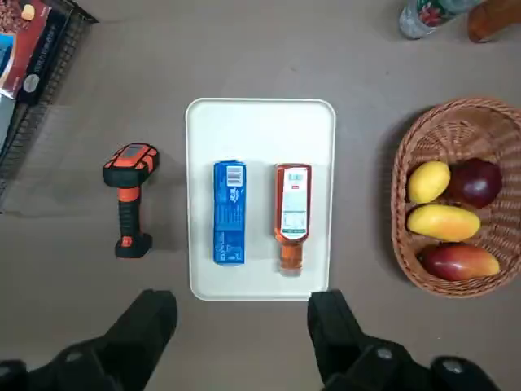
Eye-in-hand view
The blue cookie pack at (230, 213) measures 52 millimetres across.
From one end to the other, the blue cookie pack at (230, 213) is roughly 177 millimetres.
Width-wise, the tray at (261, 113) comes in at 270 millimetres.
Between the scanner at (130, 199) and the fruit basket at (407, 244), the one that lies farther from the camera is the fruit basket.
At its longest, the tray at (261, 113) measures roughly 383 millimetres.
